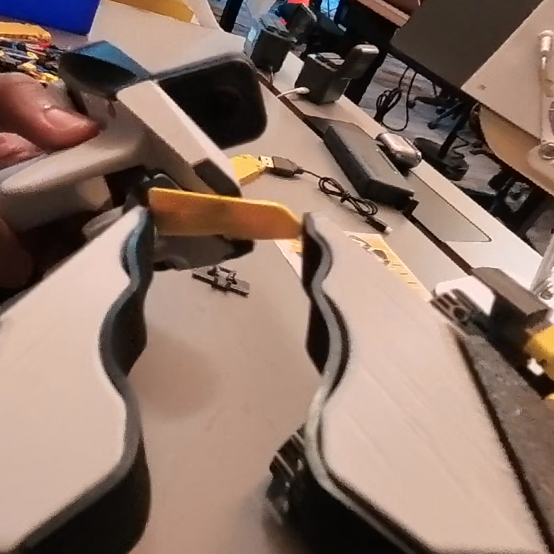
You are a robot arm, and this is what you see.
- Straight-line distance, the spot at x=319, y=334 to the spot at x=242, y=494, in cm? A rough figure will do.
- About 17 cm.
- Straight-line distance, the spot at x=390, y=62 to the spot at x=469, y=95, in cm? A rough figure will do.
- About 468 cm.
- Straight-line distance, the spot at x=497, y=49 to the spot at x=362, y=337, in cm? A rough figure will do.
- About 40 cm.
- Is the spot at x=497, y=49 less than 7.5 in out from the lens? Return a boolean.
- false
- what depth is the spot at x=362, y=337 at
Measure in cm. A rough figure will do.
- 9 cm, roughly.
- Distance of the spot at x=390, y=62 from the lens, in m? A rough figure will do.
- That's 4.75 m.
